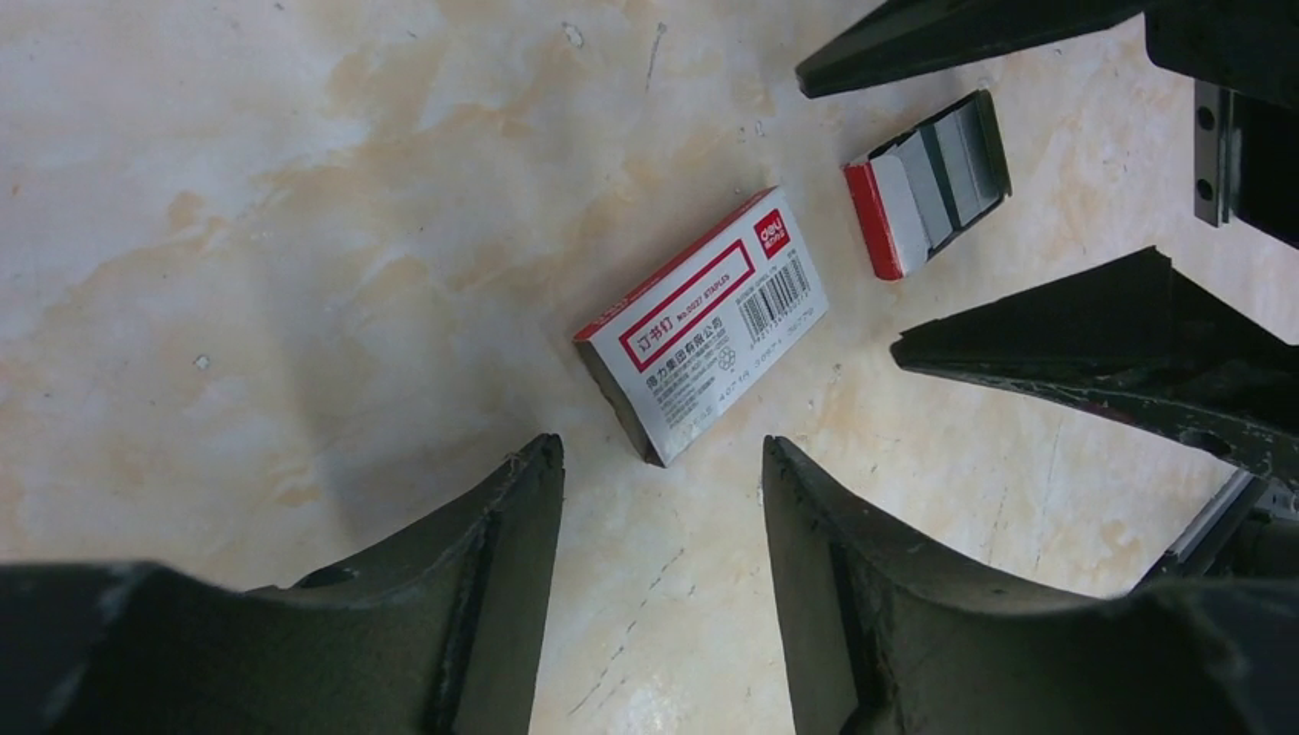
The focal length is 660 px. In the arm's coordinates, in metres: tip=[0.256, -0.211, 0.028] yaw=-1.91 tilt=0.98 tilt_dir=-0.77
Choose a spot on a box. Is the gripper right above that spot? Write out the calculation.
Box: pixel (688, 340)
Going straight down, the gripper lands at: (638, 448)
Offset right in the picture ≈ 0.010 m
Offset up in the picture ≈ 0.025 m
Picture right, in the arm's axes = (cos(yaw), sin(yaw)) = (cos(-1.91), sin(-1.91)) = (-0.333, -0.943)
Picture up, in the arm's axes = (-sin(yaw), cos(yaw)) = (0.943, -0.333)
Move = offset right × picture right + offset up × picture up = 0.010 × (-0.333, -0.943) + 0.025 × (0.943, -0.333) = (0.020, -0.018) m
New position = tip + move = (0.256, -0.211) + (0.020, -0.018) = (0.276, -0.229) m
Length of the move = √(0.020² + (-0.018)²) = 0.027 m
Lined up (within 0.02 m)? 0.027 ≥ 0.02, so no
